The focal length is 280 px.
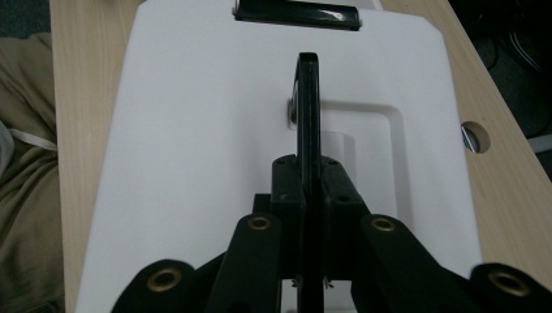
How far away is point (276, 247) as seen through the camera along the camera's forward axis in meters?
0.06

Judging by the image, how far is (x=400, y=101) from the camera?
12.9 cm

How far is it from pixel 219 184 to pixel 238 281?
6.1 cm

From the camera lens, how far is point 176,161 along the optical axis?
11.2 centimetres

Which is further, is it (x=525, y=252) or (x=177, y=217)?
(x=525, y=252)

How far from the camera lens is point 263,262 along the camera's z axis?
0.06 metres

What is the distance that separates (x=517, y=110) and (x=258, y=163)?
1.69 m

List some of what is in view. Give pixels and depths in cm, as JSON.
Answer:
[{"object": "lid", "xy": [195, 131], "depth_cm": 11.8}]

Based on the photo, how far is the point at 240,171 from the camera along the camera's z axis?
0.11 meters

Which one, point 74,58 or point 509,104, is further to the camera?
point 509,104

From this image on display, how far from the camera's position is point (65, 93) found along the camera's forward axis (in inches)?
12.85

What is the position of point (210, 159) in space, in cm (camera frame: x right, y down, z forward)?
(-2.6, 0.1, 11.4)

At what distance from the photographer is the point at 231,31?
0.456 feet

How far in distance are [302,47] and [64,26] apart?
37.0cm

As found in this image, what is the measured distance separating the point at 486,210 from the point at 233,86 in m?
0.38

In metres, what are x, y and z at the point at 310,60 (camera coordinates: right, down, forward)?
(0.012, -0.032, 0.094)

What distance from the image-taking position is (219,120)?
121 mm

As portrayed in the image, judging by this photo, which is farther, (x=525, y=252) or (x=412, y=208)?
(x=525, y=252)
